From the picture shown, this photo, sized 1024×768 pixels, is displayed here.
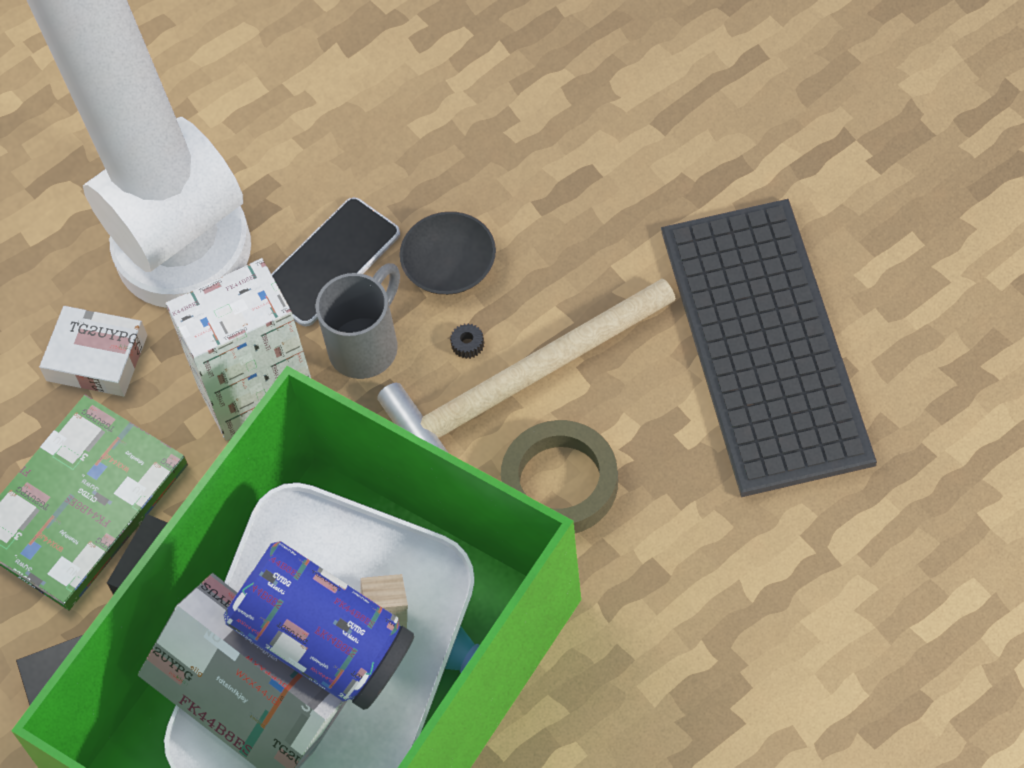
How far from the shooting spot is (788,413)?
221.1 centimetres

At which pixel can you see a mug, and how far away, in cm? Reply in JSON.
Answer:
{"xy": [359, 322], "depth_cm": 230.1}

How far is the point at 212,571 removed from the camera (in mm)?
2142

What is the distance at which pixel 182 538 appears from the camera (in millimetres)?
2050

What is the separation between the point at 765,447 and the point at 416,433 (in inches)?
12.89

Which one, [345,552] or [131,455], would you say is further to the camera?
[131,455]

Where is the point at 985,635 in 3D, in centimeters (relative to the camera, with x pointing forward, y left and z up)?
(210.6, -42.5, -22.6)

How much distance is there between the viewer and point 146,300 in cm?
232.6

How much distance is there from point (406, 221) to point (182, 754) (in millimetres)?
609

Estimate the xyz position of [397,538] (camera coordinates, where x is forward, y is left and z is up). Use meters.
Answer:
(2.098, 0.102, -0.138)

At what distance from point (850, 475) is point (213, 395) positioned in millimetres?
597

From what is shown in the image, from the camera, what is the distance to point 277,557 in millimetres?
1931

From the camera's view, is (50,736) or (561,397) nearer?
(50,736)

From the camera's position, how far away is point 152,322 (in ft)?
7.619

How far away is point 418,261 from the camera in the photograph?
2327 mm

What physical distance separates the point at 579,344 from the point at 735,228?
201mm

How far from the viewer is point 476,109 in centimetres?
241.8

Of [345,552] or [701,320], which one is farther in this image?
[701,320]
